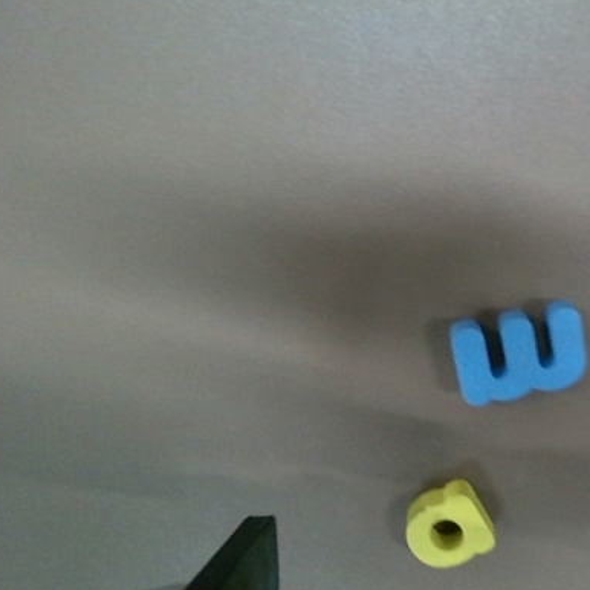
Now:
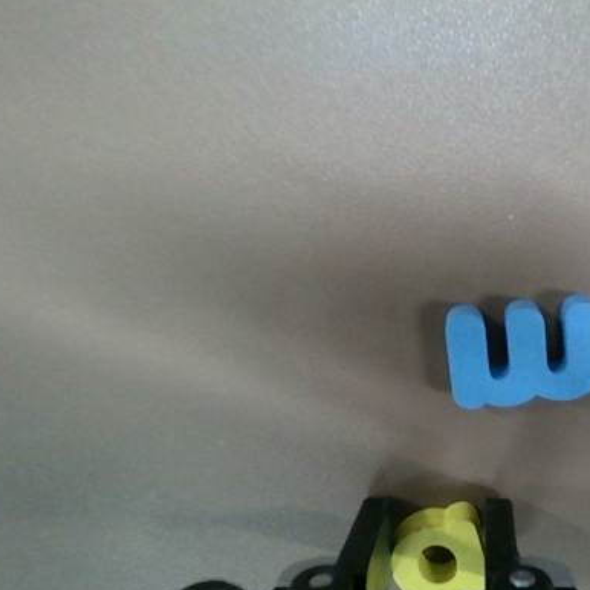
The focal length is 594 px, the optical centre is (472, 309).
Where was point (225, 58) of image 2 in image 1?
[237, 130]
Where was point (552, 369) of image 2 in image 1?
[543, 365]
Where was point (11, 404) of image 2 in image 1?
[82, 439]
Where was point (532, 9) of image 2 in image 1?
[499, 63]
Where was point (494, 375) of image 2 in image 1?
[495, 375]
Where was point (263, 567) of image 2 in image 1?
[312, 552]
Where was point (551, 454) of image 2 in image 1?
[549, 434]
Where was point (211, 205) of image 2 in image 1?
[237, 256]
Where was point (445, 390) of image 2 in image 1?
[455, 391]
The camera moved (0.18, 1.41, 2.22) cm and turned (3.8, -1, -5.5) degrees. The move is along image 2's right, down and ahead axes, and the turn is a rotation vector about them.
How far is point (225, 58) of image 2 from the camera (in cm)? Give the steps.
Match in image 1: (237, 130)
Lens distortion: small
With the camera's turn undone = (237, 130) rotated by (-3.8, 1, 5.5) degrees = (269, 153)
Parallax in y = 153 - 58 = 95 px
Pixels from centre = 153 - 309 = -156 px
Depth = (focal length * move down - pixels from centre * move ahead) / parallax = (594 * 1.41 - (-156) * 2.22) / 95 = (837.54 - (-346.32)) / 95 = 1183.86 / 95 = 12.5 cm
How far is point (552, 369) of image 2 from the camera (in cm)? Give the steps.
Match in image 1: (543, 365)
Lens distortion: small
With the camera's turn undone = (543, 365) rotated by (-3.8, 1, 5.5) degrees = (547, 412)
Parallax in y = 412 - 369 = 43 px
Pixels from centre = 412 - 309 = 103 px
Depth = (focal length * move down - pixels from centre * move ahead) / parallax = (594 * 1.41 - 103 * 2.22) / 43 = (837.54 - 228.66) / 43 = 608.88 / 43 = 14.2 cm
